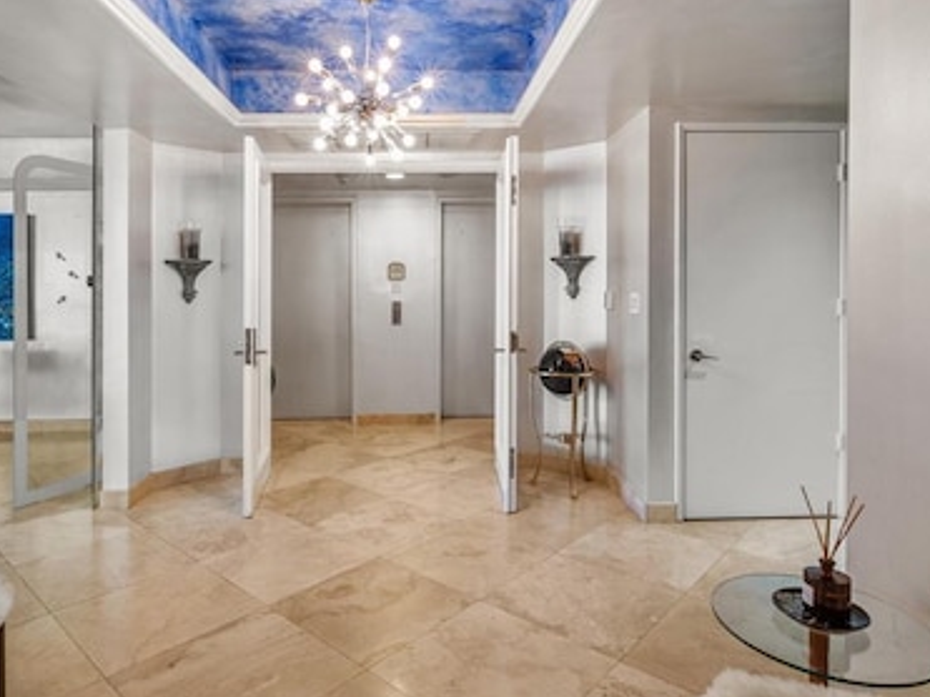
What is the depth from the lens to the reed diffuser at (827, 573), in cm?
140.1
